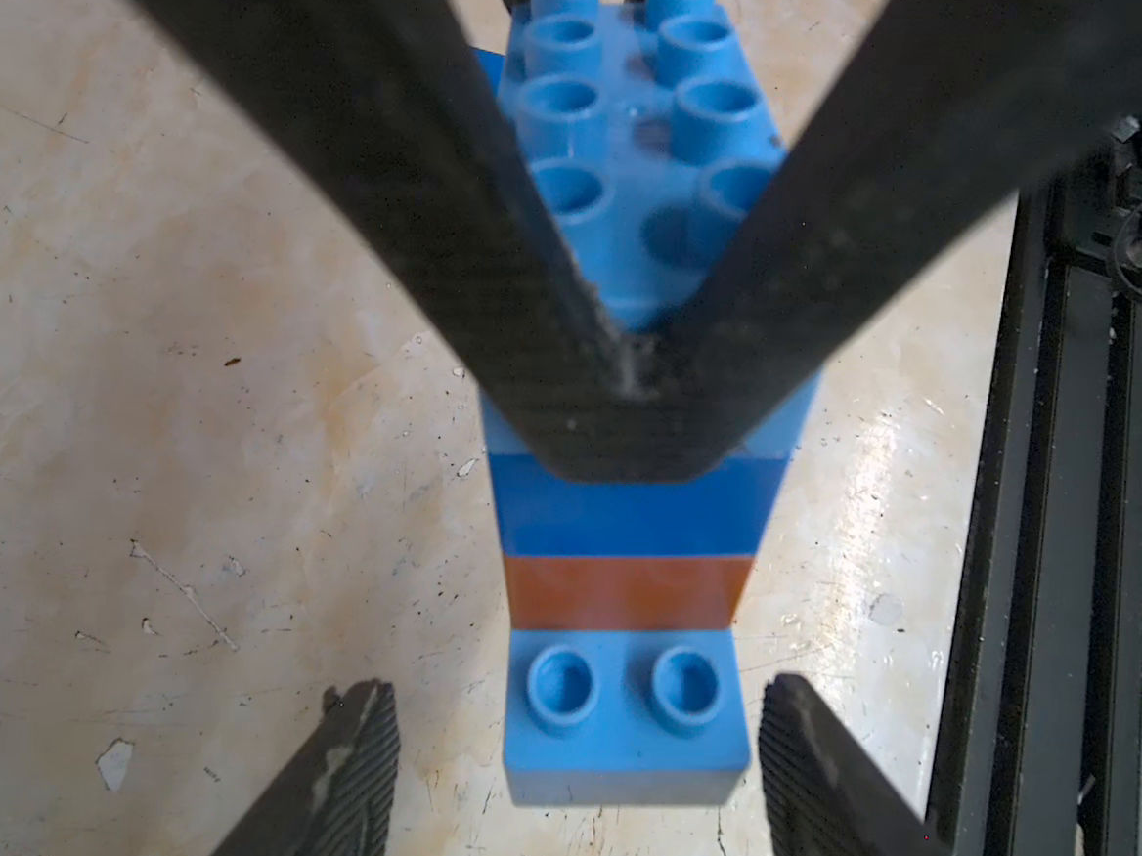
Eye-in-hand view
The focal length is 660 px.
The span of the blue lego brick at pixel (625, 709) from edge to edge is 2.1 centimetres.
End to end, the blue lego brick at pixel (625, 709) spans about 3.0 centimetres.
